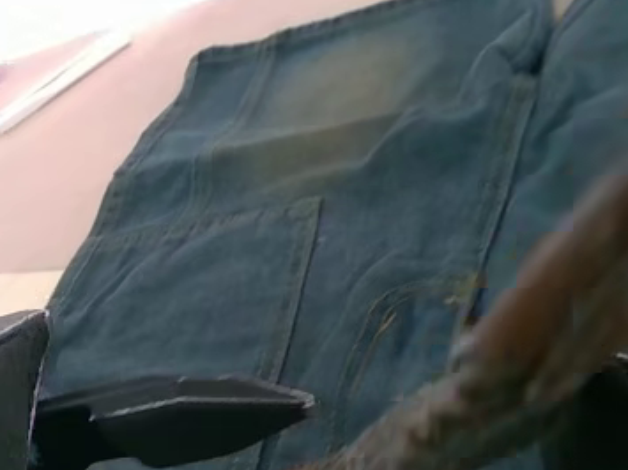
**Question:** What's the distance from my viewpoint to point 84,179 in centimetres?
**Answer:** The camera depth at point 84,179 is 50.5 centimetres.

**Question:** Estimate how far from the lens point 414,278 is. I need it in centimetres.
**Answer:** In camera coordinates, point 414,278 has a depth of 28.3 centimetres.

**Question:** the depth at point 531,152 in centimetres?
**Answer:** In this image, the depth of point 531,152 is roughly 30.9 centimetres.

